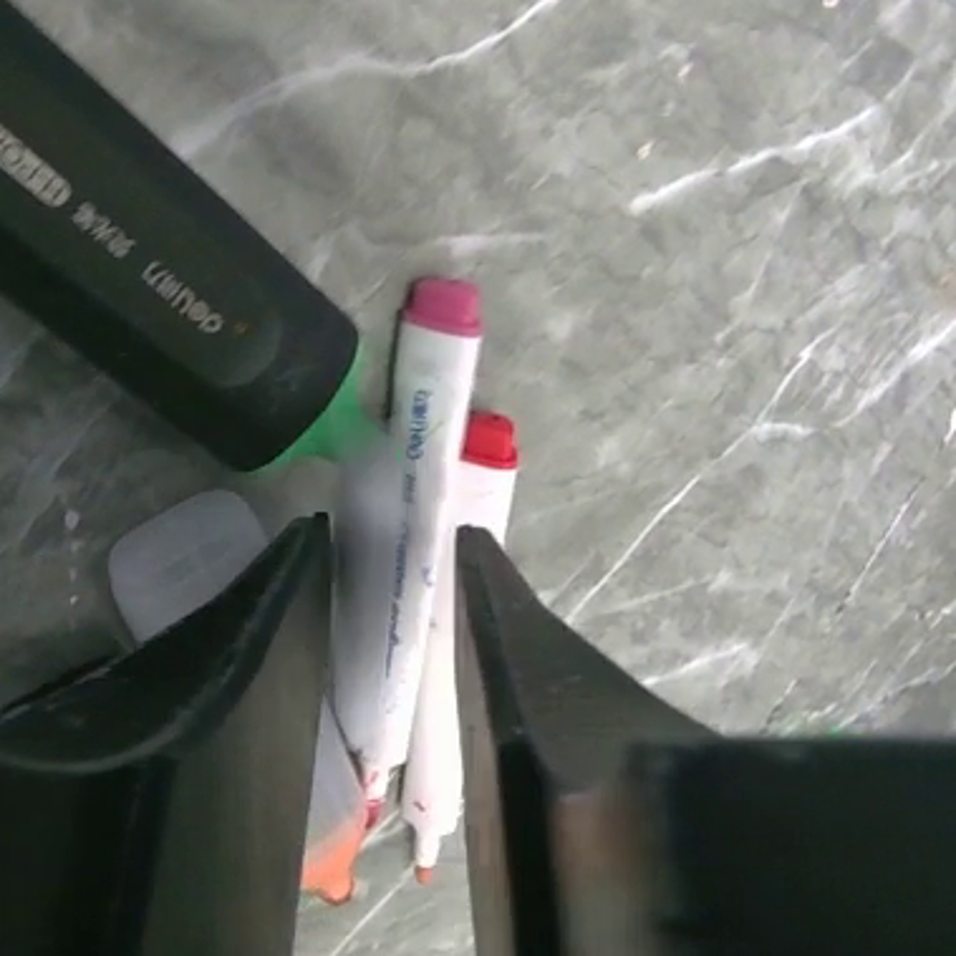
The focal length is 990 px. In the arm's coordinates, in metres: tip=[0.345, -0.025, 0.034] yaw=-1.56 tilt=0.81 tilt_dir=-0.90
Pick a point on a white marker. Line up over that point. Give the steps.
White marker: at (432, 775)
Where the gripper would land: (312, 489)
Error right in the picture ~ 0.021 m
Error up in the picture ~ -0.071 m
Picture right, in the arm's axes = (cos(yaw), sin(yaw)) = (cos(-1.56), sin(-1.56)) = (0.011, -1.000)
Picture up, in the arm's axes = (-sin(yaw), cos(yaw)) = (1.000, 0.011)
Move = error right * picture right + error up * picture up = 0.021 * (0.011, -1.000) + (-0.071) * (1.000, 0.011) = (-0.071, -0.022) m
Target = tip + move = (0.345, -0.025) + (-0.071, -0.022) = (0.274, -0.047) m
Length of the move = sqrt((-0.071)**2 + (-0.022)**2) = 0.074 m
Already lined up (within 0.02 m)? 0.074 >= 0.02, so no
